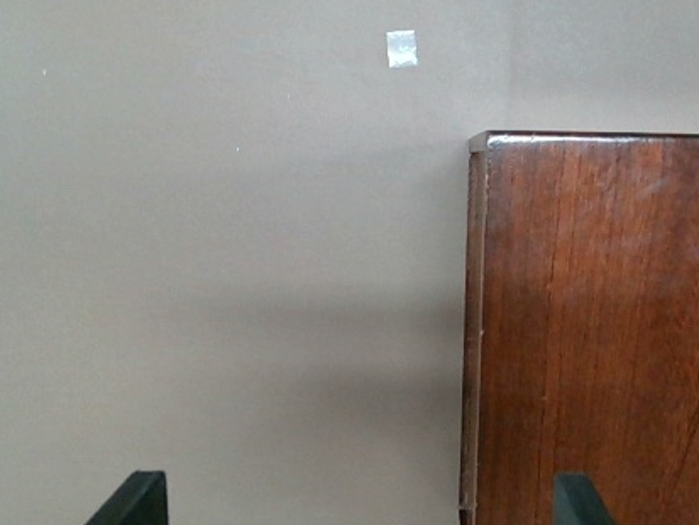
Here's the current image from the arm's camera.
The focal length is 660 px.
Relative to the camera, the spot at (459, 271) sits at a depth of 56.8 centimeters.
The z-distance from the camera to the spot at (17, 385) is 63.3 centimeters.
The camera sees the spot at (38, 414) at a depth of 63.5 centimeters.
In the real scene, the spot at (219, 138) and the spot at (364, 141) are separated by 12.6 centimeters, point to point.
